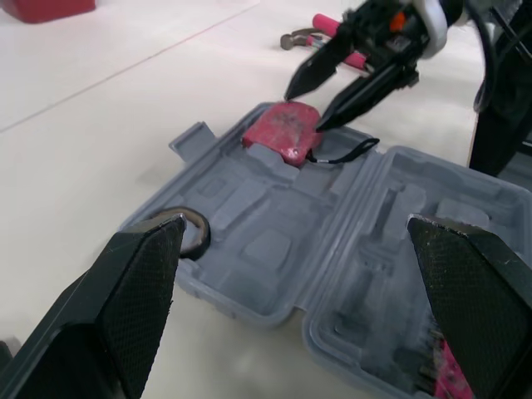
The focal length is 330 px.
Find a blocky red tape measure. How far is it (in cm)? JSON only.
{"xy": [283, 134], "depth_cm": 28.3}
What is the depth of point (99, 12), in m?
0.506
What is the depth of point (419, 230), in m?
0.097
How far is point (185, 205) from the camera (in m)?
0.235
